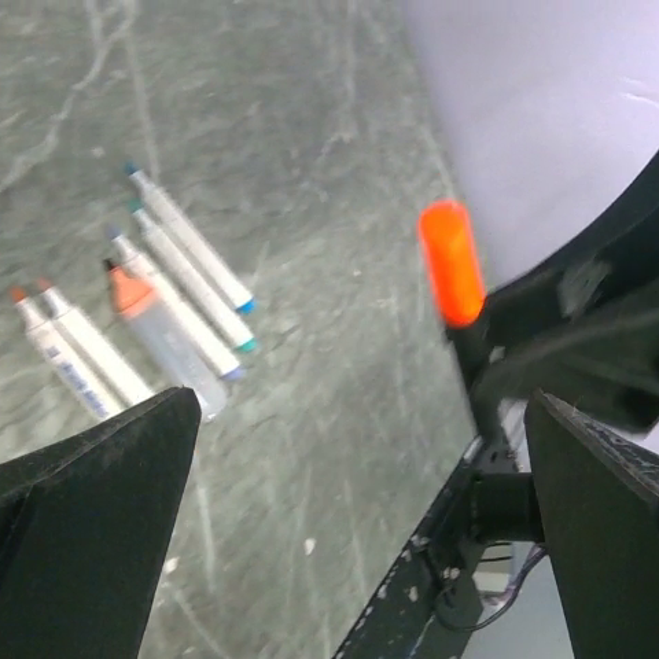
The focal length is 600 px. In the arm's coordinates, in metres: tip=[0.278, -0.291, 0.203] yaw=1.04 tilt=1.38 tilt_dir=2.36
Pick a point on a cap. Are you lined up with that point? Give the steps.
Cap: at (449, 262)
Where the gripper would land if lowered straight down: (19, 466)
Gap right in the picture ~ 0.031 m
Gap up in the picture ~ 0.050 m
Picture right, in the arm's axes = (cos(yaw), sin(yaw)) = (cos(1.04), sin(1.04)) = (0.506, 0.862)
Picture up, in the arm's axes = (-sin(yaw), cos(yaw)) = (-0.862, 0.506)
Move = gap right * picture right + gap up * picture up = 0.031 * (0.506, 0.862) + 0.050 * (-0.862, 0.506) = (-0.027, 0.052) m
New position = tip + move = (0.278, -0.291) + (-0.027, 0.052) = (0.251, -0.239) m
Distance to move = sqrt((-0.027)**2 + 0.052**2) = 0.059 m
Lined up (within 0.02 m)? 0.059 >= 0.02, so no
